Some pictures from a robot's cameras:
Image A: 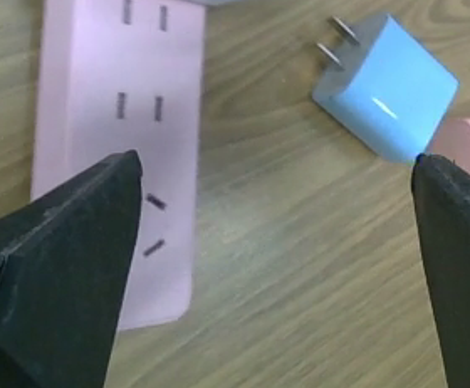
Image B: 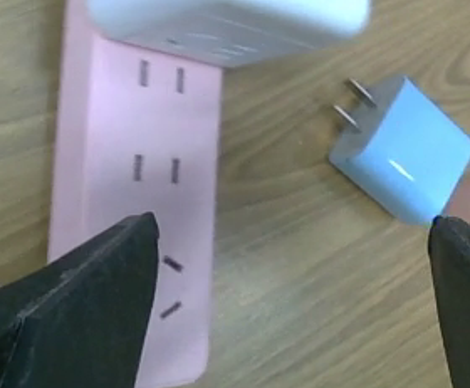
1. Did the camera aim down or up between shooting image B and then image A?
down
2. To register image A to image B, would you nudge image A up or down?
down
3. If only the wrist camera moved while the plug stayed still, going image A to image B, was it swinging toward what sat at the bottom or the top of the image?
the top
